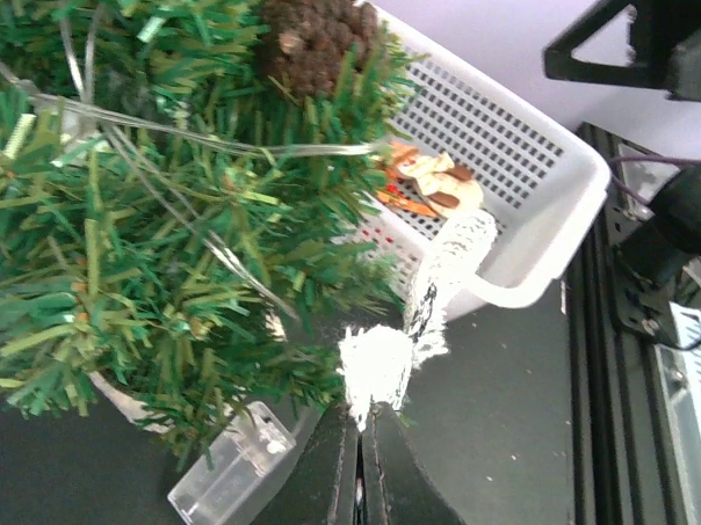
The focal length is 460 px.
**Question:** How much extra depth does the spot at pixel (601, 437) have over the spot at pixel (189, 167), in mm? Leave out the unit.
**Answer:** 260

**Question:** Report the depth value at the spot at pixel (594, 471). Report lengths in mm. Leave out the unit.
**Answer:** 354

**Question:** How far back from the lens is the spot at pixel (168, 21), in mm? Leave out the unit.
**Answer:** 120

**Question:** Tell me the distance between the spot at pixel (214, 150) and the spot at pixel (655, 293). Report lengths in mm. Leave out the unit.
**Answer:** 521

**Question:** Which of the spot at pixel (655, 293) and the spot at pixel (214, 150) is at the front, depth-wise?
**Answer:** spot at pixel (214, 150)

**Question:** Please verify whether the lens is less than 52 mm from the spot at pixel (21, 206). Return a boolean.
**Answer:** False

